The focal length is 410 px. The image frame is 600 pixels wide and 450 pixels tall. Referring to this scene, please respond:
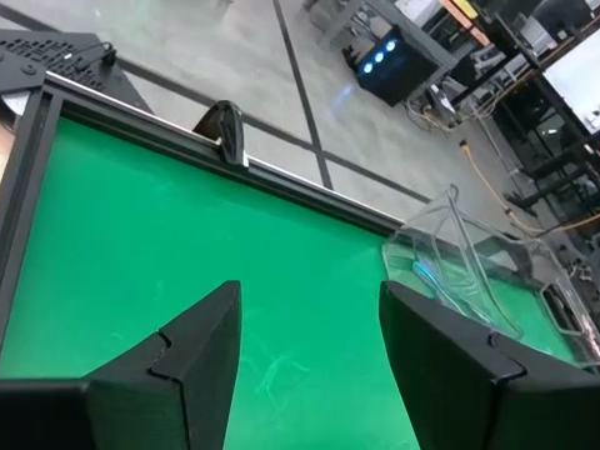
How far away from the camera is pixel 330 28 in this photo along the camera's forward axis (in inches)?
123.03

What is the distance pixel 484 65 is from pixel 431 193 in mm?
2266

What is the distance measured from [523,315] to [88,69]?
0.853 metres

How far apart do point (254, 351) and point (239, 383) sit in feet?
0.091

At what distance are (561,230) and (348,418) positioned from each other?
16.379 feet

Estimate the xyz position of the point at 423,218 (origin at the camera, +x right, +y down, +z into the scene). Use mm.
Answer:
(138, -8, 467)

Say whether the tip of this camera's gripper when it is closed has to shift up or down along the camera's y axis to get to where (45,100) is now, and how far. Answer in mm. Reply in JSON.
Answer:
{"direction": "up", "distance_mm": 106}

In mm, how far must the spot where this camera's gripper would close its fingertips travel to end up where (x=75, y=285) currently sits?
181

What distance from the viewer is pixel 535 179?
16.243 ft

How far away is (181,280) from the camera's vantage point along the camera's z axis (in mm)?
282

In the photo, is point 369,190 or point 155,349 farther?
point 369,190

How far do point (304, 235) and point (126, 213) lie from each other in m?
0.178

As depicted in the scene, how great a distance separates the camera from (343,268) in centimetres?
41.9

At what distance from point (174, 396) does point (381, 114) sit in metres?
3.389

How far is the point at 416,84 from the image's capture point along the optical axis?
11.070 ft

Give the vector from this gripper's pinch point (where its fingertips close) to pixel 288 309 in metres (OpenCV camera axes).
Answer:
(-0.013, 0.050, 0.226)

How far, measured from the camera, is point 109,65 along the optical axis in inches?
29.28

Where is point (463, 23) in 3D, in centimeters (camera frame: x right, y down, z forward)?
(128.1, -159.3, 327.2)

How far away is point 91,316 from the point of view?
22.6cm

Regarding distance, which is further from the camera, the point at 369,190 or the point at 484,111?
the point at 484,111

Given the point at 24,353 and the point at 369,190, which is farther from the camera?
the point at 369,190

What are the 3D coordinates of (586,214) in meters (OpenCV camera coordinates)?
(2.983, -0.109, 4.384)

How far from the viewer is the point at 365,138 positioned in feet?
9.130

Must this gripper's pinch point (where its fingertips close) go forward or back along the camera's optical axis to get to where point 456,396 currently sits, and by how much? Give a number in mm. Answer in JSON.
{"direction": "back", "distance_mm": 39}

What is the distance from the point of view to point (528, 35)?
3713 millimetres

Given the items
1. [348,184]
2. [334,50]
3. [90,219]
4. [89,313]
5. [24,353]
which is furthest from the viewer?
[334,50]

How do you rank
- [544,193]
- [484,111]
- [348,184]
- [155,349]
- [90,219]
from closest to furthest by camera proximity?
[155,349] → [90,219] → [348,184] → [544,193] → [484,111]
